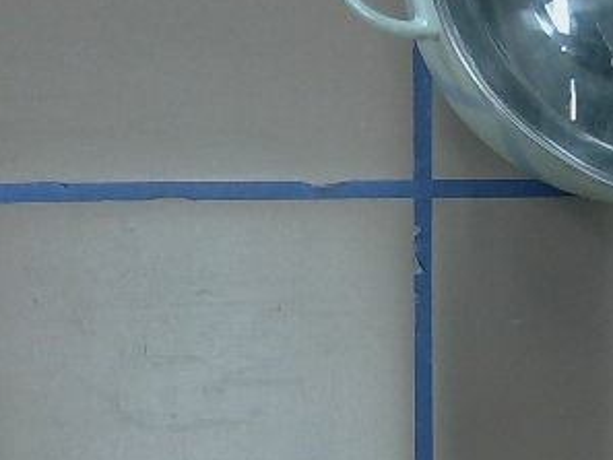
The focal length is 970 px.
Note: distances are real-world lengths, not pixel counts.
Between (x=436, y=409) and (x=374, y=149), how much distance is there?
146 mm

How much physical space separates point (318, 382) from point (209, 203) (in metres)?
0.113

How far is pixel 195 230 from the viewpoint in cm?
52.5

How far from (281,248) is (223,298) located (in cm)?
4.1

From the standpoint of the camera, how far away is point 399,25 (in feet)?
1.264

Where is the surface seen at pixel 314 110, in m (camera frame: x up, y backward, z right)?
(0.063, -0.514, 0.005)

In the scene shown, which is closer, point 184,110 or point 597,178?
point 597,178

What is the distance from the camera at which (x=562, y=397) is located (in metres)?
0.516

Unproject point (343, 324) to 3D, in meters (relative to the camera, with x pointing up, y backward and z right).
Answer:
(-0.051, -0.523, 0.020)

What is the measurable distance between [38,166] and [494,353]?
26.0 cm

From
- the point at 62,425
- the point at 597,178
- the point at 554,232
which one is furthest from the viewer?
the point at 62,425

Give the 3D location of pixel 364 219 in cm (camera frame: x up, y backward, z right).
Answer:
(0.5, -51.7, 3.1)

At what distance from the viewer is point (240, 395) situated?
0.532 meters

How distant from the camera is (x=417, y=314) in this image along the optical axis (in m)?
0.519

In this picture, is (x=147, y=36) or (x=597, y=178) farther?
(x=147, y=36)

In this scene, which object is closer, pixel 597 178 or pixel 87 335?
pixel 597 178

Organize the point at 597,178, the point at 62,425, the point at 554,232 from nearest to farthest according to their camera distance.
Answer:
the point at 597,178 < the point at 554,232 < the point at 62,425

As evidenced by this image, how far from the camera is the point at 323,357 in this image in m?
0.526

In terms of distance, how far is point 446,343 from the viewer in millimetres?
519

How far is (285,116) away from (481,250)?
12.6 cm

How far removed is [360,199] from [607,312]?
0.486ft

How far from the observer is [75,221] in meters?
0.530

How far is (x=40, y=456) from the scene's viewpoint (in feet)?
1.784
